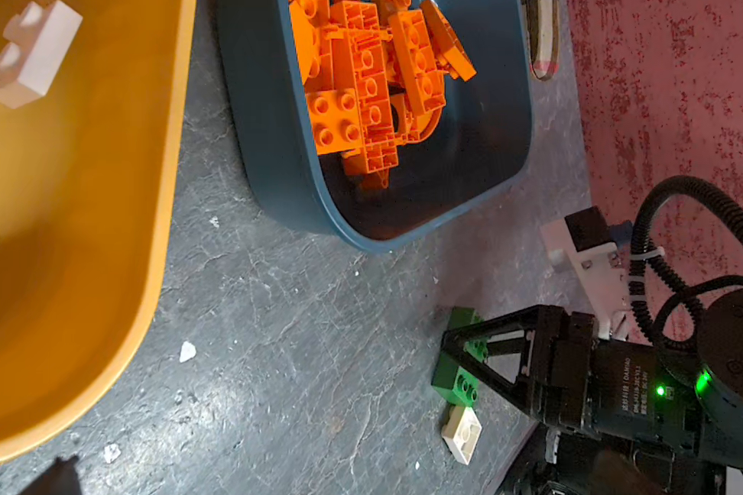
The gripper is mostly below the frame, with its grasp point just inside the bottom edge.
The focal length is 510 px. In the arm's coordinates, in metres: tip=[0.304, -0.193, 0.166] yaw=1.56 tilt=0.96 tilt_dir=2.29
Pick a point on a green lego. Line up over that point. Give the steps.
Green lego: pixel (456, 383)
Going straight down, the gripper lands at: (49, 363)
Offset right in the image ≈ 0.281 m
Offset up in the image ≈ -0.053 m
Image right, in the arm's axes = (cos(yaw), sin(yaw)) = (cos(1.56), sin(1.56)) = (0.011, 1.000)
Image up, in the arm's axes = (-sin(yaw), cos(yaw)) = (-1.000, 0.011)
Move = offset right × image right + offset up × image up = 0.281 × (0.011, 1.000) + (-0.053) × (-1.000, 0.011) = (0.056, 0.280) m
New position = tip + move = (0.304, -0.193) + (0.056, 0.280) = (0.360, 0.087) m
Distance to move = √(0.056² + 0.280²) = 0.286 m
Lined up to begin with (within 0.02 m)? 0.286 ≥ 0.02, so no
